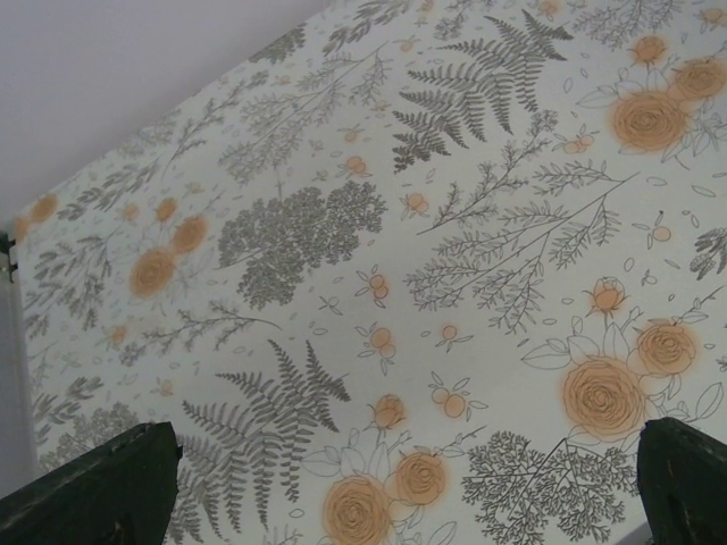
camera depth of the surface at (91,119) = 44.5 cm.
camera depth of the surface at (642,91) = 29.9 cm.
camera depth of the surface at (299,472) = 28.9 cm.
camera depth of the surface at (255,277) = 35.2 cm.
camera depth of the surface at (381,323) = 30.5 cm.
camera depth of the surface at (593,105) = 30.7 cm.
